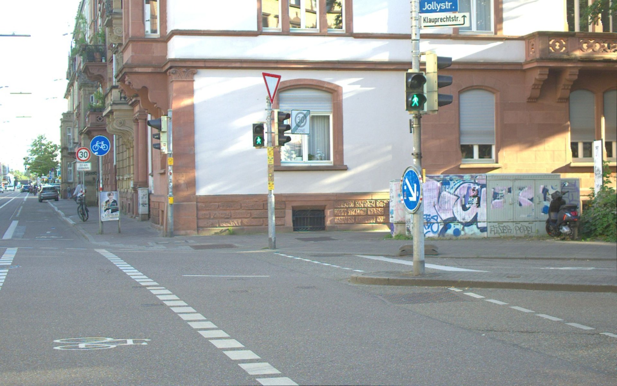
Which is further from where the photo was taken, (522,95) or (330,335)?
(522,95)

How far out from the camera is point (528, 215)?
92.4 ft

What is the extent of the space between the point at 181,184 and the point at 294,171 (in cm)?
332

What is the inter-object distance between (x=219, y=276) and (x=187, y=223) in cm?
1320

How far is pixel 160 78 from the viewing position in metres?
32.1

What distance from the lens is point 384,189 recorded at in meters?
32.0

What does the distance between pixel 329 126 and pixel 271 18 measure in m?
3.57

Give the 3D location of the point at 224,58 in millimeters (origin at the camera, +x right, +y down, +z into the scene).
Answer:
(-2297, -3645, 30928)

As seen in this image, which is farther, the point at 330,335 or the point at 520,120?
the point at 520,120

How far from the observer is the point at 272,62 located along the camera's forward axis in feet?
102

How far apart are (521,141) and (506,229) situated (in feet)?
18.1

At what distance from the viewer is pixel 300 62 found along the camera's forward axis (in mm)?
31210

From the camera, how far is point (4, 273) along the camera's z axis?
1838cm

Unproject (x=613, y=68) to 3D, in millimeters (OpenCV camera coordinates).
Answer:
(9236, -3599, 33081)

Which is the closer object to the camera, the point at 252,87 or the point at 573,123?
the point at 252,87

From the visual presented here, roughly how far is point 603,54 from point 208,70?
11606mm

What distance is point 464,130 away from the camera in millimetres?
32348

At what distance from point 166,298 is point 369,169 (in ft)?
59.8

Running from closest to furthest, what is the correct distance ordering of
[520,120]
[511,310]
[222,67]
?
[511,310]
[222,67]
[520,120]

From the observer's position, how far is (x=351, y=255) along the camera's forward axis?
2396cm

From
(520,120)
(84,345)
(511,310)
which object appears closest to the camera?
(84,345)

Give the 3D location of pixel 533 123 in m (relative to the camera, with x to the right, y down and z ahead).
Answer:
(6.78, -1.94, 32.89)

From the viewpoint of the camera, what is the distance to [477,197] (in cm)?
2793
